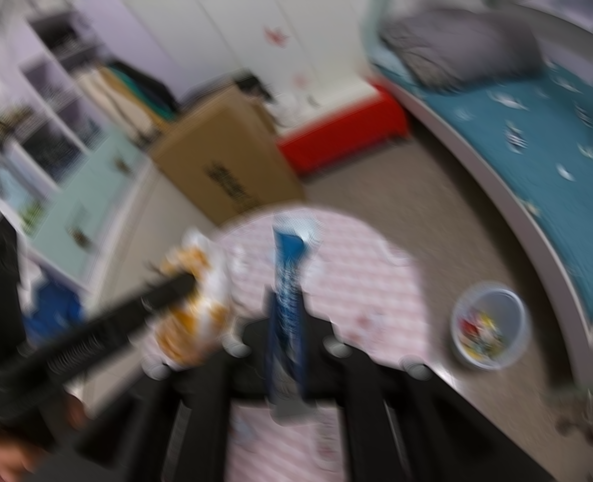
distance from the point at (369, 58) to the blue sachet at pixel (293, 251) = 68 inches
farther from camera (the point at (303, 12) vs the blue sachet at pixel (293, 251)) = The point at (303, 12)
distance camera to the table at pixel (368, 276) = 14 inches
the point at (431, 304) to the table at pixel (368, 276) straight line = 29 inches
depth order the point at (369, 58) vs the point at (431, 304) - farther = The point at (369, 58)
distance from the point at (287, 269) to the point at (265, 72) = 65 inches
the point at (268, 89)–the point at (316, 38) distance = 18 inches
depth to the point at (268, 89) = 58 inches
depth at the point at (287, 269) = 5 inches
